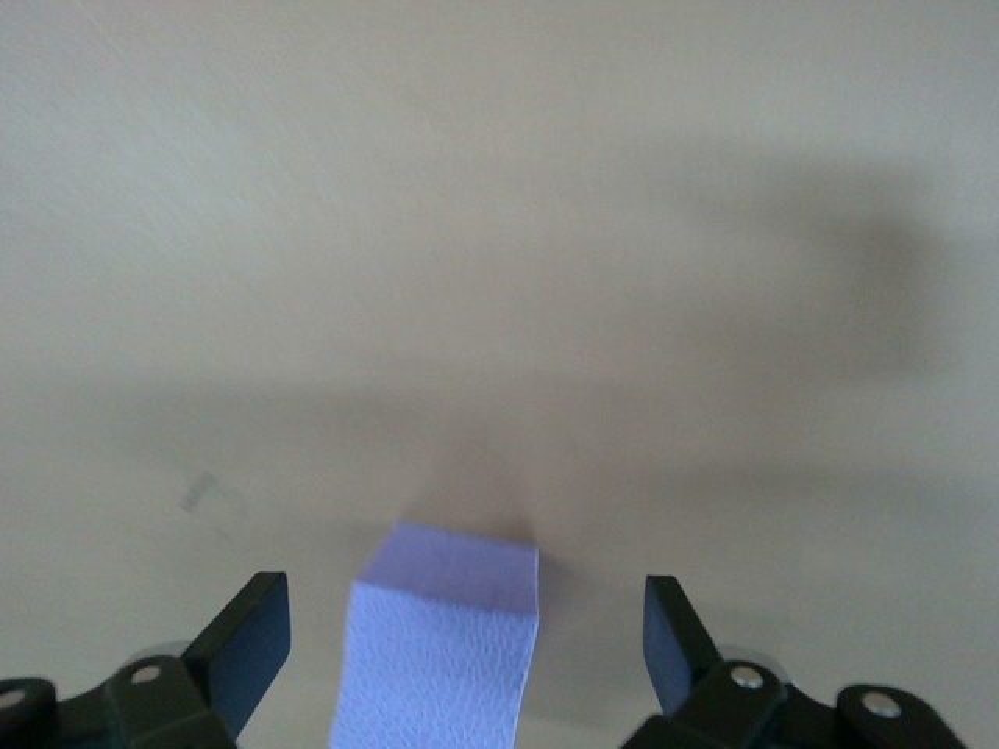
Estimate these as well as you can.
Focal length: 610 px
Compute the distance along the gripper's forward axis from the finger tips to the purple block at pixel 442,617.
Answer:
Around 1.5 centimeters to go.
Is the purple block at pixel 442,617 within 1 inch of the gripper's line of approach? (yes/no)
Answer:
Yes.
